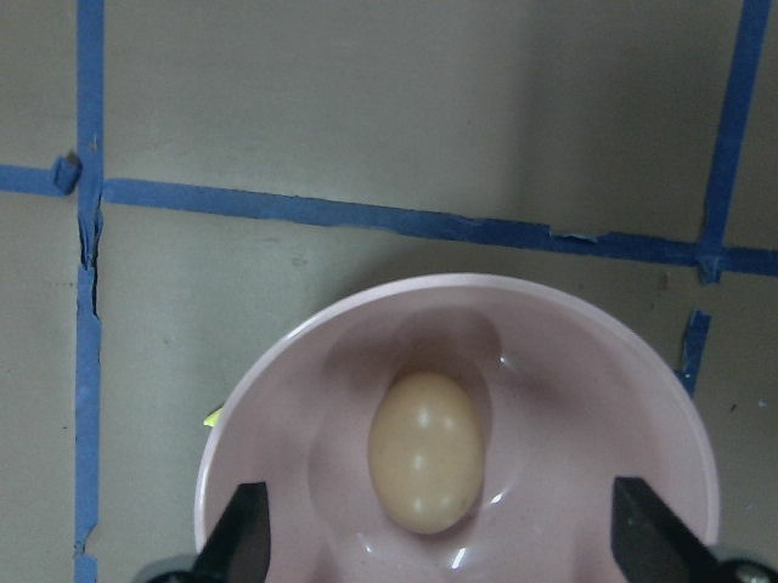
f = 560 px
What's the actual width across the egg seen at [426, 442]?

41 mm

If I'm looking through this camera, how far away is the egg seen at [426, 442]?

194 mm

